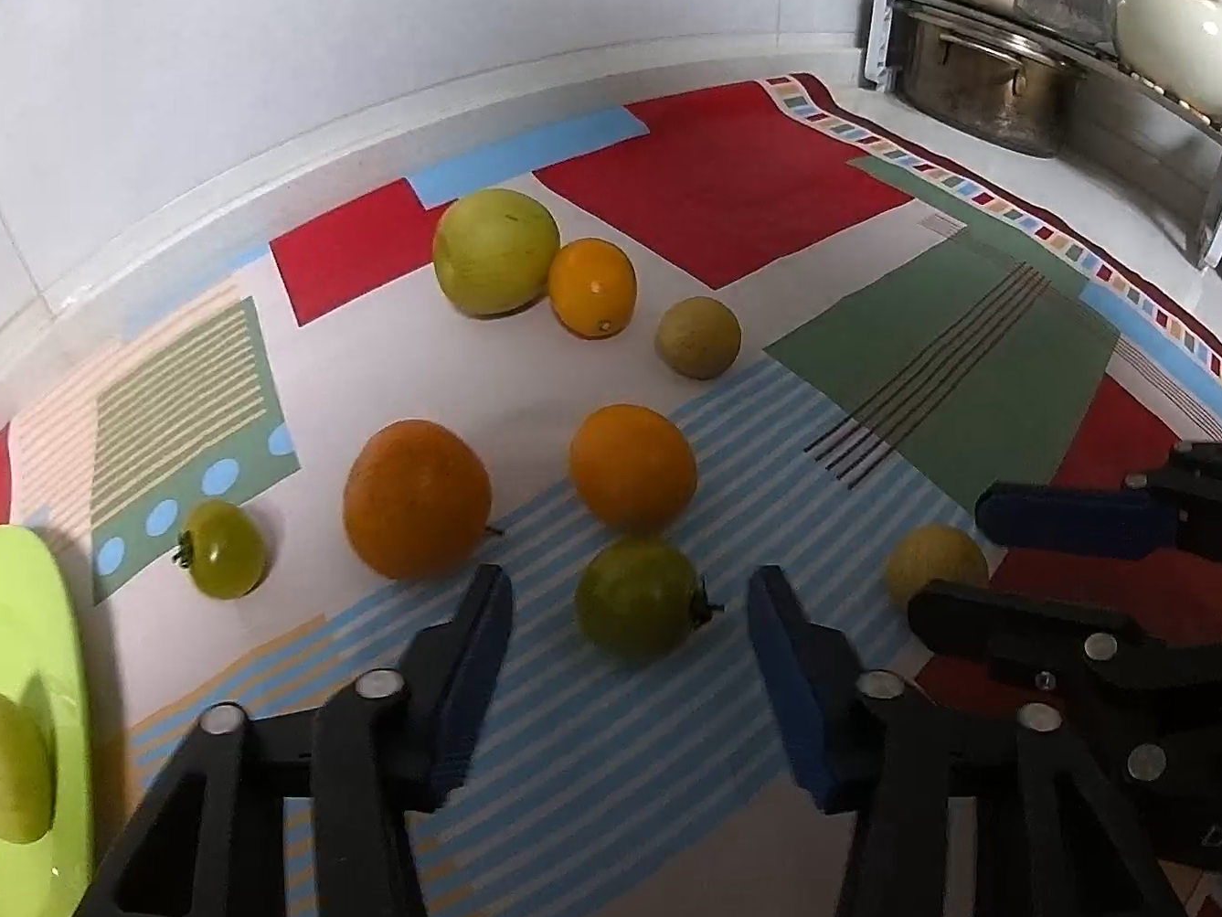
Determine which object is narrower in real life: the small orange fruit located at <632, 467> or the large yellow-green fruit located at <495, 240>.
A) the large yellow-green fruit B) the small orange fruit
B
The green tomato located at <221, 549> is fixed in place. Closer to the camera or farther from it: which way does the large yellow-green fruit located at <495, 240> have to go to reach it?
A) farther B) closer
B
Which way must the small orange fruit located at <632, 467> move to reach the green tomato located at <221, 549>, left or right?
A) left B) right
A
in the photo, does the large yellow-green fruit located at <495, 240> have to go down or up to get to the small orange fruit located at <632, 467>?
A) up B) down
B
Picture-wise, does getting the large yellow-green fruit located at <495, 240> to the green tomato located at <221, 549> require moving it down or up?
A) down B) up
A
